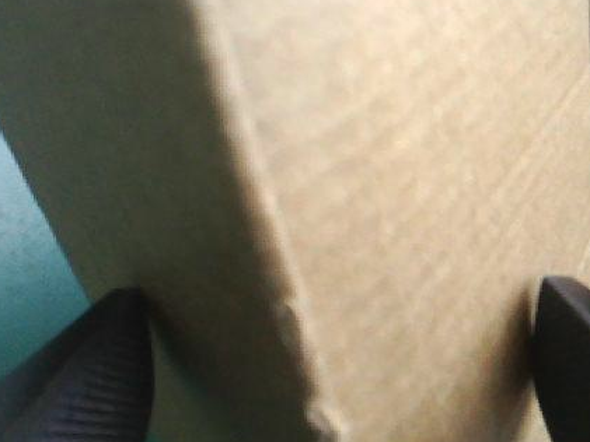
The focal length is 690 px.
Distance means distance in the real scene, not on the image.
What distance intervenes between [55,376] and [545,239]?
0.09 metres

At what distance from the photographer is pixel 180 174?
0.09m

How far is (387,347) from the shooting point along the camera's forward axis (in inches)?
3.70

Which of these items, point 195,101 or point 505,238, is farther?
point 505,238

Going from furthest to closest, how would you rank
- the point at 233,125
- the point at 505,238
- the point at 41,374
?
the point at 505,238 → the point at 41,374 → the point at 233,125

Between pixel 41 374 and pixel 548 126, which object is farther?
pixel 548 126

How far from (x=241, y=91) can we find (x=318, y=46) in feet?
0.04

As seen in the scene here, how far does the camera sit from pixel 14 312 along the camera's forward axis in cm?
32.6

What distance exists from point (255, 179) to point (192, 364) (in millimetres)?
54

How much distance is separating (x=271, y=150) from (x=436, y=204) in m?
0.04

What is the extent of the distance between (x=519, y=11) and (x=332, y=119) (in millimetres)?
55

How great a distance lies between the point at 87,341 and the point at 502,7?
0.08 metres

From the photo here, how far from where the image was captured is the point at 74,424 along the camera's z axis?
93 millimetres

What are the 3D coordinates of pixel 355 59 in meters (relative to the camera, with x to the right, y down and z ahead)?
(0.007, -0.019, 0.081)

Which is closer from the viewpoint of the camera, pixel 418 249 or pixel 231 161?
pixel 231 161

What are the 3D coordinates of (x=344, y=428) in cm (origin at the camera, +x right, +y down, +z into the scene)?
(0.6, 2.6, 9.0)

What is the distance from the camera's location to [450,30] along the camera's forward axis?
97mm

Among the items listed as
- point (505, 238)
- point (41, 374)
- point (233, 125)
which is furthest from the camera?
point (505, 238)

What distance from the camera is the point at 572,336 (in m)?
0.10

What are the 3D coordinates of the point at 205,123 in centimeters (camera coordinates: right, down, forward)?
(-1.0, -1.0, 7.3)

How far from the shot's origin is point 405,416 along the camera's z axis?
9.9 centimetres

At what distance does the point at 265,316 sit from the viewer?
0.09 m

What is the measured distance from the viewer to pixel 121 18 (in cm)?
7.7
